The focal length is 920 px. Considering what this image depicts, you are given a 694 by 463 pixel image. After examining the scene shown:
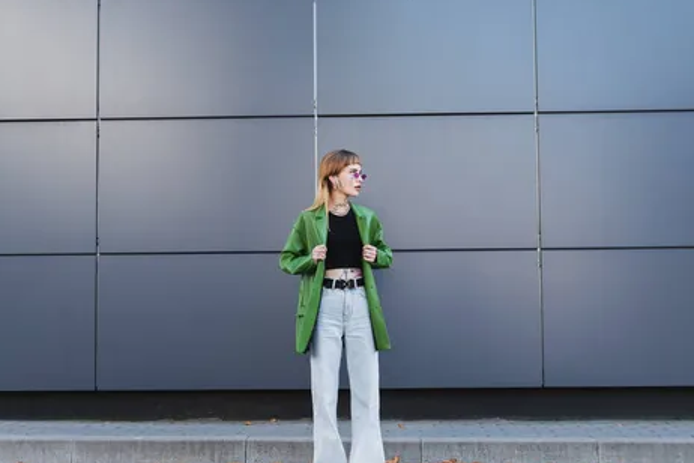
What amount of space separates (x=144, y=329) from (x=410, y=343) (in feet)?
7.90

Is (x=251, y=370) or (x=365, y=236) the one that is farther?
(x=251, y=370)

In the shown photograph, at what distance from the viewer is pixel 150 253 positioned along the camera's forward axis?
8368 mm

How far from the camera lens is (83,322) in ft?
27.4

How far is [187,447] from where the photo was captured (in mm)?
7067

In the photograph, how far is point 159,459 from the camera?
706 centimetres

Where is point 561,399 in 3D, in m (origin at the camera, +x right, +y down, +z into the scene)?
(1.93, 1.51, 8.31)

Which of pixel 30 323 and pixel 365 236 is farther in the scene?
pixel 30 323

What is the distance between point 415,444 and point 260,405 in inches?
76.0

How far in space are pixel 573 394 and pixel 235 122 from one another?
3.93 meters

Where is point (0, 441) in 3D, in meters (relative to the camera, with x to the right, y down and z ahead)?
(-2.71, 1.64, 7.24)

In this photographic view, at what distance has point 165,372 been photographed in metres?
8.35

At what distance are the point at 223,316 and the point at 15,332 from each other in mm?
1899

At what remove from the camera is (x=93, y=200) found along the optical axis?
839cm

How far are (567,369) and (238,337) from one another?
2965 mm

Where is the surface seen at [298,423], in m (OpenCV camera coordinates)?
(-0.43, 1.70, 8.19)

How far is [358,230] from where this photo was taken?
20.0 feet

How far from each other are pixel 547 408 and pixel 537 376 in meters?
0.33

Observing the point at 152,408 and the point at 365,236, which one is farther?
the point at 152,408

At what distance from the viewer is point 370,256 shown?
234 inches

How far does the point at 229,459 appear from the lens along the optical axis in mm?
7043
